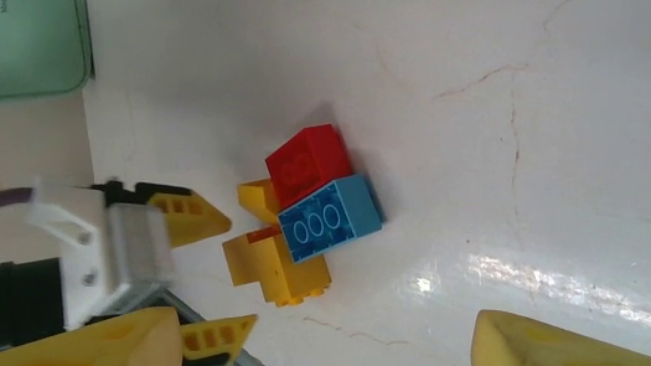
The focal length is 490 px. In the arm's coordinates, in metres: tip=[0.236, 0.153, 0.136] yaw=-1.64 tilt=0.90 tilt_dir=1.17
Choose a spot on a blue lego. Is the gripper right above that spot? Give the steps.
Blue lego: pixel (337, 214)
Going straight down, the gripper lands at: (595, 204)
Gap right in the picture: about -0.114 m
Gap up in the picture: about -0.029 m
Picture right, in the arm's axes = (cos(yaw), sin(yaw)) = (cos(-1.64), sin(-1.64)) = (-0.069, -0.998)
Picture up, in the arm's axes = (-sin(yaw), cos(yaw)) = (0.998, -0.069)
Move = gap right * picture right + gap up * picture up = -0.114 * (-0.069, -0.998) + (-0.029) * (0.998, -0.069) = (-0.021, 0.116) m
Goal = tip + move = (0.236, 0.153) + (-0.021, 0.116) = (0.215, 0.269) m
Distance to move = sqrt((-0.021)^2 + 0.116^2) = 0.118 m
Lined up (within 0.02 m)? 0.118 >= 0.02, so no
